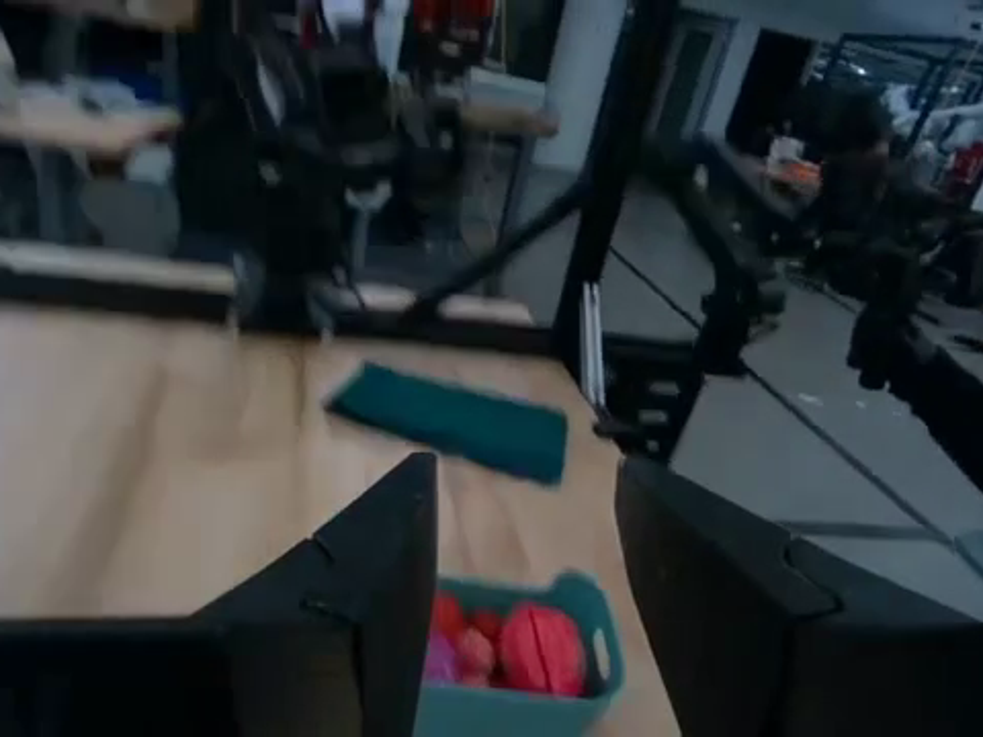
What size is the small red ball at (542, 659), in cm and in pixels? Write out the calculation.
Real size ≈ 4.9 cm
Endpoints: (542, 607), (542, 692)
Apparent size = 692 - 607 = 85 px
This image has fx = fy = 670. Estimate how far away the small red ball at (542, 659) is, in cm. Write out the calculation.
Depth = focal length × real size / apparent size = 670 × 4.9 / 85 = 38.6 cm
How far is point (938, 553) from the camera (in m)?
2.27
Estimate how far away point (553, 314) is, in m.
0.96
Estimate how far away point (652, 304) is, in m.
3.87
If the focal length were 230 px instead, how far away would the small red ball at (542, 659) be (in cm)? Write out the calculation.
Depth = focal length × real size / apparent size = 230 × 4.9 / 85 = 13.3 cm
